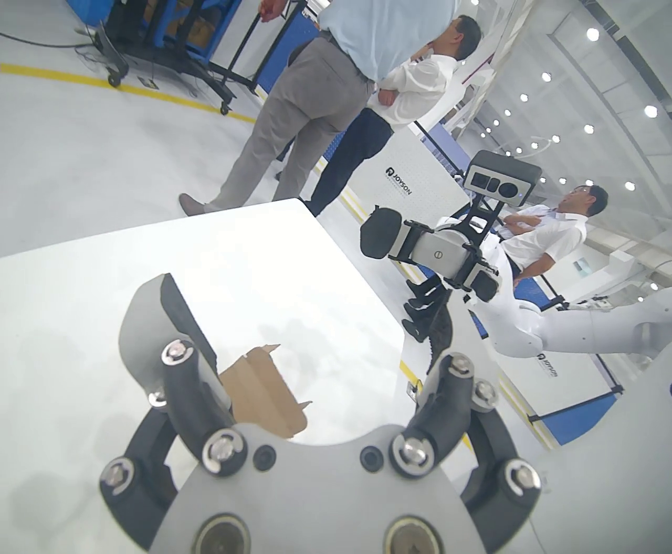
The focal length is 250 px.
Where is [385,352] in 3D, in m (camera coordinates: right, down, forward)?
(0.182, 0.201, 0.709)

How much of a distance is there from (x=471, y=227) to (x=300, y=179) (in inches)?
45.85

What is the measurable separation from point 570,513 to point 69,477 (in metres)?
0.592

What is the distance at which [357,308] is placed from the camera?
0.727 meters

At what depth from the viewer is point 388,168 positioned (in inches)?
115.93

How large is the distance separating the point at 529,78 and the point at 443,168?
12.314ft

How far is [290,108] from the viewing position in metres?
0.962

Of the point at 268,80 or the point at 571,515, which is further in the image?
the point at 268,80

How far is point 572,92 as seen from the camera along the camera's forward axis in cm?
390.7

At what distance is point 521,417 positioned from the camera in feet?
10.354

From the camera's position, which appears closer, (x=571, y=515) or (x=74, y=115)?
(x=571, y=515)

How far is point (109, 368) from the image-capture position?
264mm

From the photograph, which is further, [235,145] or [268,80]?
[268,80]

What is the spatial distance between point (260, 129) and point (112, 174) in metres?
0.731

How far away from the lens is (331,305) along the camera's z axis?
643 millimetres

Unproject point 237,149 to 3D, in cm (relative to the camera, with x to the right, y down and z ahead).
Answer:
(-70.4, -110.4, 207.1)

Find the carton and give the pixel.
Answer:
(262,392)

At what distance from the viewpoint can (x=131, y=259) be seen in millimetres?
347
